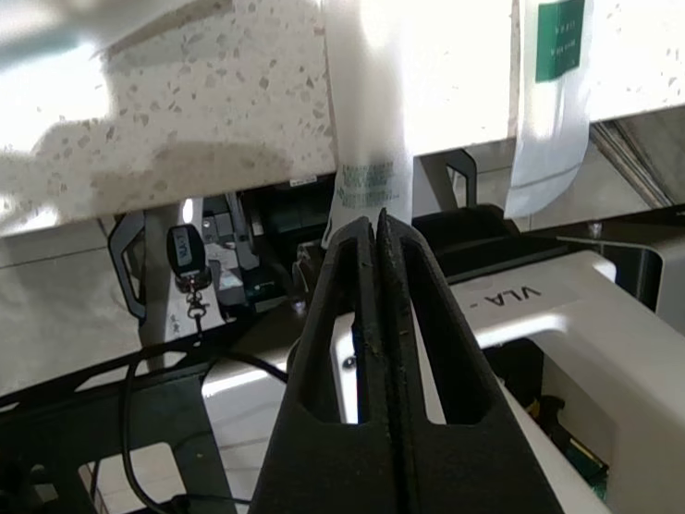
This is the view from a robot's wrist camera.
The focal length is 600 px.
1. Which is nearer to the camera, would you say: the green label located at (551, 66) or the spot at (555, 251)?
The green label located at (551, 66)
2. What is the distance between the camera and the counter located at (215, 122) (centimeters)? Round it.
Around 22cm
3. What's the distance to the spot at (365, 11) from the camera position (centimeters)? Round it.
Around 20cm
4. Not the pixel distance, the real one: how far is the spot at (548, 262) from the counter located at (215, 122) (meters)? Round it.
Around 0.27m
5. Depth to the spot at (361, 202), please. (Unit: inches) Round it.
Around 9in
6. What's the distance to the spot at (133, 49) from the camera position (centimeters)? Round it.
Around 20cm
